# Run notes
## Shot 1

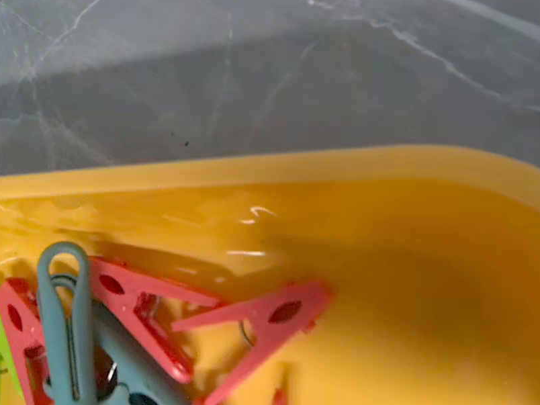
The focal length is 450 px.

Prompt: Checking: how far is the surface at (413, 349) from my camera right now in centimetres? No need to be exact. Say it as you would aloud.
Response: Fifteen centimetres.

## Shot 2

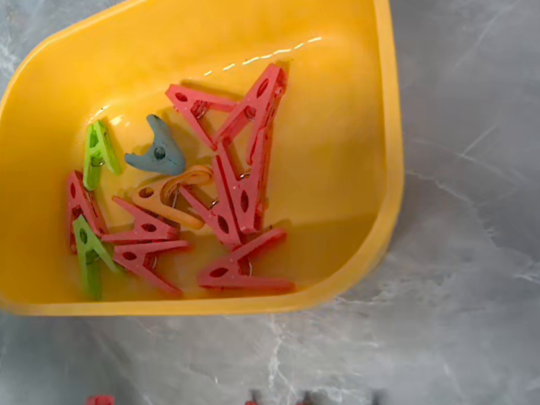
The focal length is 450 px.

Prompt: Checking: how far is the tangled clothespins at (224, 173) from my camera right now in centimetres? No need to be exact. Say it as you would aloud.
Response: Twenty-six centimetres.

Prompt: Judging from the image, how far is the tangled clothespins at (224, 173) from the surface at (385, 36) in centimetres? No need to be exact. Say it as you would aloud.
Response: Eleven centimetres.

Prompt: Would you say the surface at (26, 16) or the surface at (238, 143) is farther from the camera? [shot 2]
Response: The surface at (26, 16).

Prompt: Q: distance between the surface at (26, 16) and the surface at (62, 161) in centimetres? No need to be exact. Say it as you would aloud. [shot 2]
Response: Eighteen centimetres.

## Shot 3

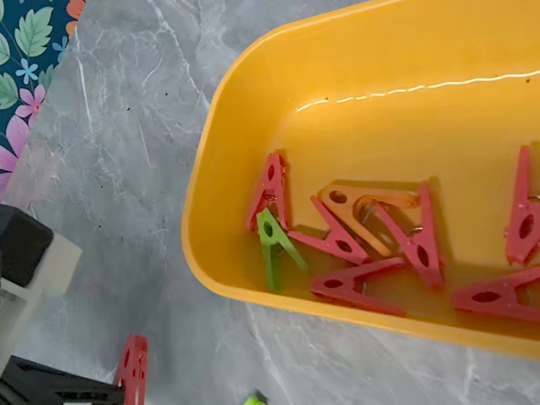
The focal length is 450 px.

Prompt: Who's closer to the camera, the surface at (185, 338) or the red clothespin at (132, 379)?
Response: The red clothespin at (132, 379).

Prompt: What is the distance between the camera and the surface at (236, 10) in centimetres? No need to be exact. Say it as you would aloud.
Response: Forty-three centimetres.

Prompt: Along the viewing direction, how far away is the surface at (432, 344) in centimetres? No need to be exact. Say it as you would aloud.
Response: Twenty-five centimetres.

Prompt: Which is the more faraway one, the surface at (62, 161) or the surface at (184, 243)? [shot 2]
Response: The surface at (62, 161).

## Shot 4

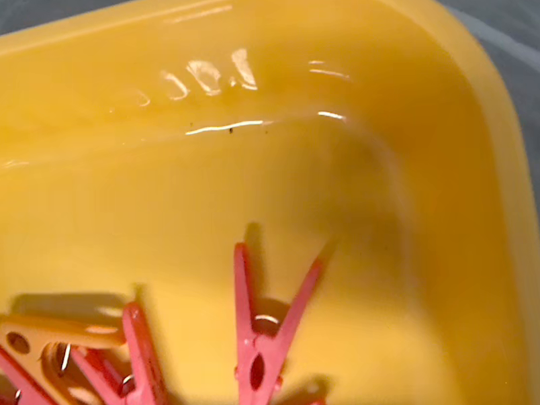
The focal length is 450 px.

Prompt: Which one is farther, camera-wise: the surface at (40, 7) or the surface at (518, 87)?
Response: The surface at (40, 7).

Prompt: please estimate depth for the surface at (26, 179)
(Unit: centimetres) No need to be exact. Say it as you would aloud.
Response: Nineteen centimetres.

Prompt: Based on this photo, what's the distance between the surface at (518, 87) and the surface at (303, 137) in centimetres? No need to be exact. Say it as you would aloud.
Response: Seven centimetres.

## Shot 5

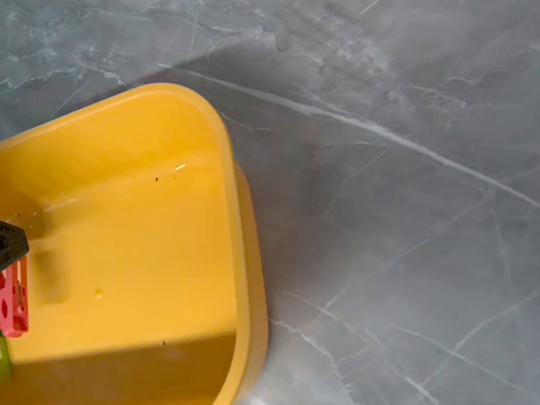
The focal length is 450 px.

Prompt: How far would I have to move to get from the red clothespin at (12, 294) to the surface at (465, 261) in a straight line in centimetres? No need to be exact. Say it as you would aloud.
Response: Twenty-seven centimetres.

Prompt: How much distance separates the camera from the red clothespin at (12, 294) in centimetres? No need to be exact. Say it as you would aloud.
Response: Twenty-eight centimetres.

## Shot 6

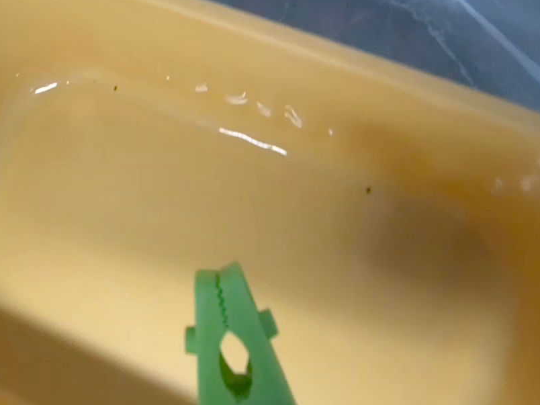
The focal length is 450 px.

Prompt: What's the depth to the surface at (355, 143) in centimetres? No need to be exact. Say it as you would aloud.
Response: Eighteen centimetres.

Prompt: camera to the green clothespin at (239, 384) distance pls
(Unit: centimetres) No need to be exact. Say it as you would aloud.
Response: Eight centimetres.

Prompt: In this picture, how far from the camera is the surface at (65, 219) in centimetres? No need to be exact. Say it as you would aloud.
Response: Eighteen centimetres.

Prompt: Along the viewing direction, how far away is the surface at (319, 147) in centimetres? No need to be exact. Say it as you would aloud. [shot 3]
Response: Thirty-two centimetres.

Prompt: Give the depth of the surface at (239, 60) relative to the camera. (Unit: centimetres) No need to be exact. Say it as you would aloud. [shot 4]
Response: Fifteen centimetres.

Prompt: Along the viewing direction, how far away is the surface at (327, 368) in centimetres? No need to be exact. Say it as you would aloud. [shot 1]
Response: Fifteen centimetres.

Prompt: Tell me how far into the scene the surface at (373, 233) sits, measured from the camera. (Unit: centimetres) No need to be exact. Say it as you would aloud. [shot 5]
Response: Twenty-four centimetres.

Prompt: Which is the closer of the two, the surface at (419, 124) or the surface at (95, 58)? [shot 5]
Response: The surface at (419, 124).

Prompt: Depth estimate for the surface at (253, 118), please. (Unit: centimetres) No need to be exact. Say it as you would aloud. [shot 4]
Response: Seventeen centimetres.

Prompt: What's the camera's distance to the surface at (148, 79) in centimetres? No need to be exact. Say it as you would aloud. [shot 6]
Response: Eighteen centimetres.

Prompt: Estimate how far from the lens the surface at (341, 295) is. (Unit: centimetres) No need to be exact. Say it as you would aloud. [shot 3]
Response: Twenty-seven centimetres.

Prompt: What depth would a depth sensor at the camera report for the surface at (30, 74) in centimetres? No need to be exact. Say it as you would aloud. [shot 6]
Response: Eighteen centimetres.

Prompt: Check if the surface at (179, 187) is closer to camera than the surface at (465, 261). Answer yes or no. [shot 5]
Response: No.

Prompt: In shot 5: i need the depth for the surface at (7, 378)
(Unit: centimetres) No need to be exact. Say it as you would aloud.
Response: Twenty-seven centimetres.

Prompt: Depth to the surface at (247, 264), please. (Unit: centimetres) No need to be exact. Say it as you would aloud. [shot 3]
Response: Thirty centimetres.

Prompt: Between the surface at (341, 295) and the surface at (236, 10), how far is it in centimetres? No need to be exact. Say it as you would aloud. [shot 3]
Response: Twenty-eight centimetres.

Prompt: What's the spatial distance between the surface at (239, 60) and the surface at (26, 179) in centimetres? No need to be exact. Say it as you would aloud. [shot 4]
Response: Eleven centimetres.

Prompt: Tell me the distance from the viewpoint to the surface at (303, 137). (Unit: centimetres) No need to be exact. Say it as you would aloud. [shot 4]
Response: Seventeen centimetres.

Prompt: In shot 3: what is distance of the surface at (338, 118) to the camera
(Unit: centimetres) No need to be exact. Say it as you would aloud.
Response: Thirty-two centimetres.

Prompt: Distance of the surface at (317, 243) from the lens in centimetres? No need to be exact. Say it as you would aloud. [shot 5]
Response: Twenty-five centimetres.

